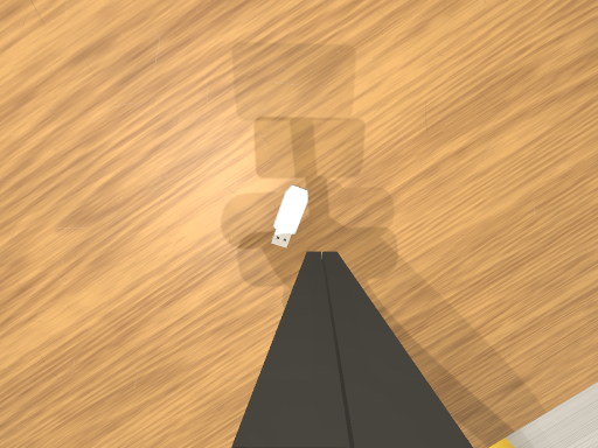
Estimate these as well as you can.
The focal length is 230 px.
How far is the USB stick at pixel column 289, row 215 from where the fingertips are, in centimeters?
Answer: The distance from the fingertips to the USB stick at pixel column 289, row 215 is 5.9cm.
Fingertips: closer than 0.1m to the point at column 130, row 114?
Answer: No
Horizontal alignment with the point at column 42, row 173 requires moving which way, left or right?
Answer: Compared with the jaws, the point at column 42, row 173 is off to the left.
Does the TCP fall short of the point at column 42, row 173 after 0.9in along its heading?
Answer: Yes
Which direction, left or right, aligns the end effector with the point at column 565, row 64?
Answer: Measured against the claw, the point at column 565, row 64 lies right.
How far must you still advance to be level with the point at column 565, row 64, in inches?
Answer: The approach-axis offset between the TCP and the point at column 565, row 64 is 4.9in.
